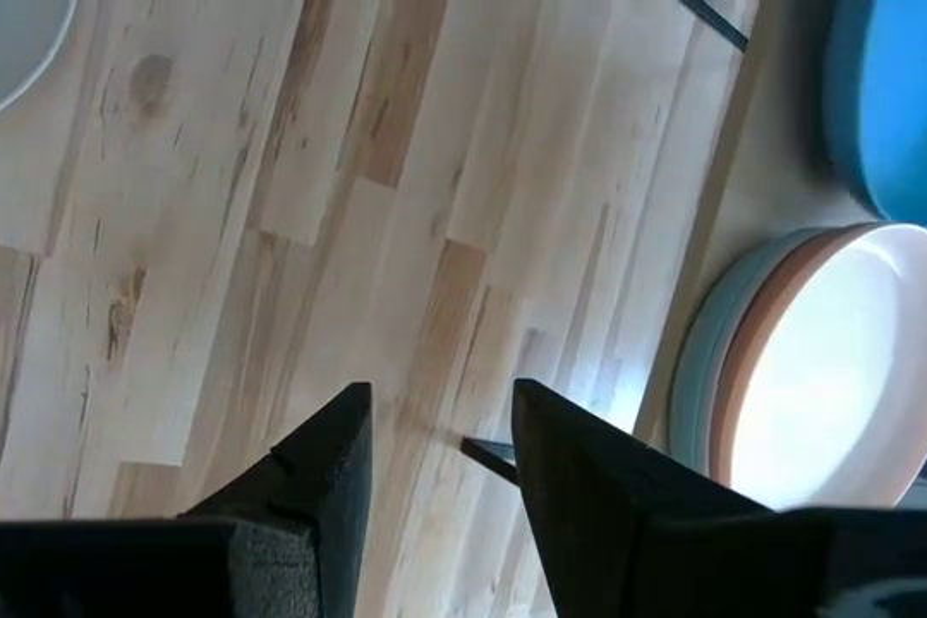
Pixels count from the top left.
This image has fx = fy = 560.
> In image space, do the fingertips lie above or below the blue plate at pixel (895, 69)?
below
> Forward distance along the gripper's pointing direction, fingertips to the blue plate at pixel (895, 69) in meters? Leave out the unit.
0.26
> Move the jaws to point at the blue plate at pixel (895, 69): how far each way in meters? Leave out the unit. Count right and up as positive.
(0.28, 0.07)
